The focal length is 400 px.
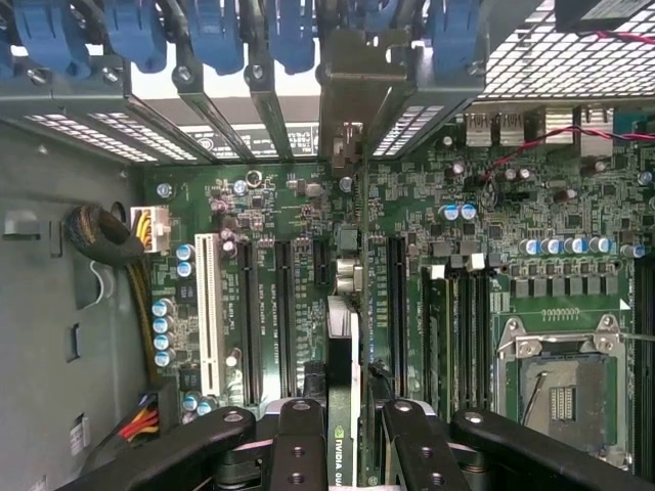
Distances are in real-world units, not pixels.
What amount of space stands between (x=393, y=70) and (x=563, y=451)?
102 mm

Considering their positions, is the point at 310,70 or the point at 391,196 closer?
the point at 310,70

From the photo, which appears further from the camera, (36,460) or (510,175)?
(510,175)

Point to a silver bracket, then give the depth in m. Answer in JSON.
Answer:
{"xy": [353, 93], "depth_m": 0.122}

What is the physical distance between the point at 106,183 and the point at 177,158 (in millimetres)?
35

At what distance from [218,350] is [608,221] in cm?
23.0

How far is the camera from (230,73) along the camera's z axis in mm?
109

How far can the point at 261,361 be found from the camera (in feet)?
0.73

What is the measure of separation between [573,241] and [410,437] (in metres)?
0.18

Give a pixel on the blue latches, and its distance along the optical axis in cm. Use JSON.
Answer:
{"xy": [215, 31], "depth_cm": 9.8}

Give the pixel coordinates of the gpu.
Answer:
(342, 410)

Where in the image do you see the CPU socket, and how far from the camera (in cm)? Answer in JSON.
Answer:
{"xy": [557, 389], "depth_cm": 23.0}

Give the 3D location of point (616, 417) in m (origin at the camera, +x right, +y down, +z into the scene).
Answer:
(0.169, 0.098, 0.232)

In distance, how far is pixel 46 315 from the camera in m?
0.15

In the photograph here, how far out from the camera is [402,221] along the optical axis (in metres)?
0.23

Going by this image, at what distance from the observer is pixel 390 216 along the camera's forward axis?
225mm

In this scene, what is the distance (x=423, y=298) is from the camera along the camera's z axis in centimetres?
22.7

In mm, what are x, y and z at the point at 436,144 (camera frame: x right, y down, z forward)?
(61, -59, 223)

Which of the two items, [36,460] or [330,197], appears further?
[330,197]

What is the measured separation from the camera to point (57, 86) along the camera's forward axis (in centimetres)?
11.1

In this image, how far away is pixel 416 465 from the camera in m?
0.08
